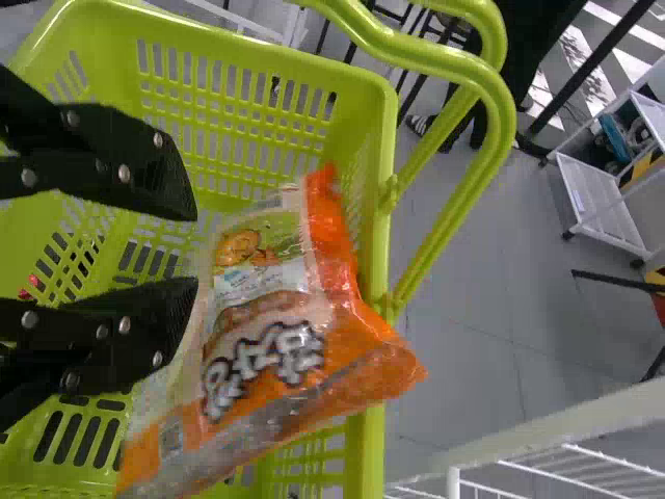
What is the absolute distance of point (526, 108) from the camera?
7.798 feet

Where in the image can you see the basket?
(384, 156)

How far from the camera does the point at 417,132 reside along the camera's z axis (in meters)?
1.95

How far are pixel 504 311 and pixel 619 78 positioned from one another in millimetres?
2910

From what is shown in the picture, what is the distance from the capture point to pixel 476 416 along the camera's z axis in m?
1.19

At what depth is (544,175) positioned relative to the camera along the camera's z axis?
82.98 inches

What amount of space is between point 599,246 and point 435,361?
1174 mm

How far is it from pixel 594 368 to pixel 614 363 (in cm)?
11.1

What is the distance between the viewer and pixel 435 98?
217.7 centimetres

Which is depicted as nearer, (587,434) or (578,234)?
(587,434)

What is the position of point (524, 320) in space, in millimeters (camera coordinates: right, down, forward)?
(673, 266, 1467)

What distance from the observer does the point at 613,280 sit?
1.52 metres

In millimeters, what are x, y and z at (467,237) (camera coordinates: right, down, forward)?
(517, -38, 1632)

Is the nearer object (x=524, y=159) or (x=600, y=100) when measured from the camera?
(x=524, y=159)

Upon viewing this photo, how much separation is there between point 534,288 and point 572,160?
0.92m

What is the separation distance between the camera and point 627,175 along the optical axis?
6.992ft

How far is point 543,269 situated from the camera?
65.92 inches

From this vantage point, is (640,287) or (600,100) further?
(600,100)
